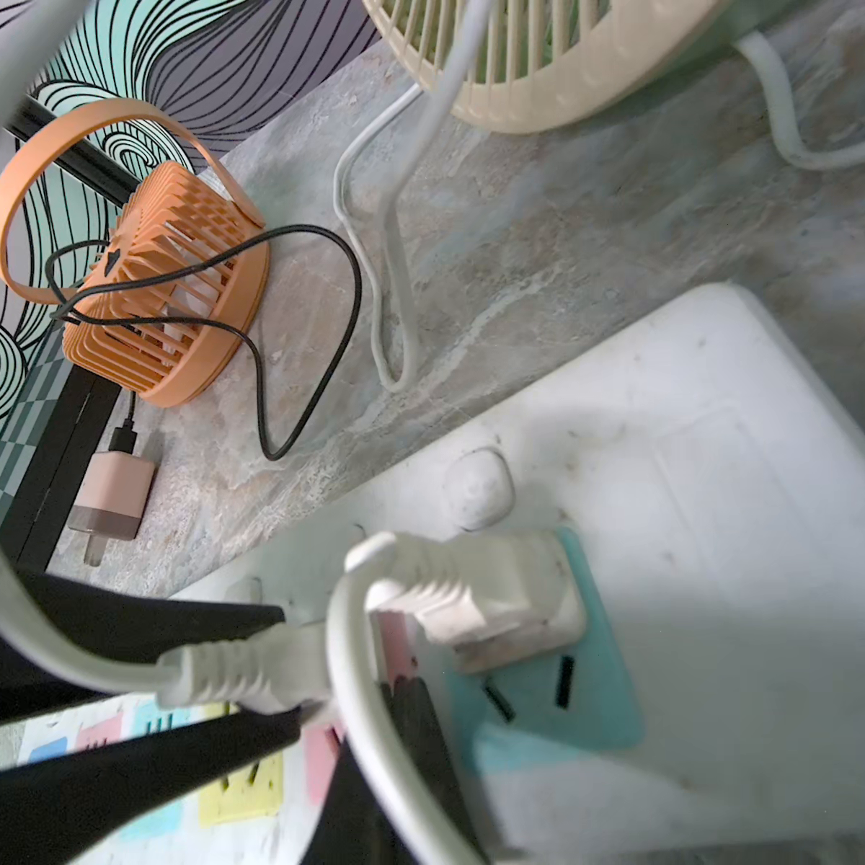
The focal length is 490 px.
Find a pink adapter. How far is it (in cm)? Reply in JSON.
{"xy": [114, 494], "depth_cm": 29.3}
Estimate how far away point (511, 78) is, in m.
0.14
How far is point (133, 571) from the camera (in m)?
0.28
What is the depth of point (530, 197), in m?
0.18
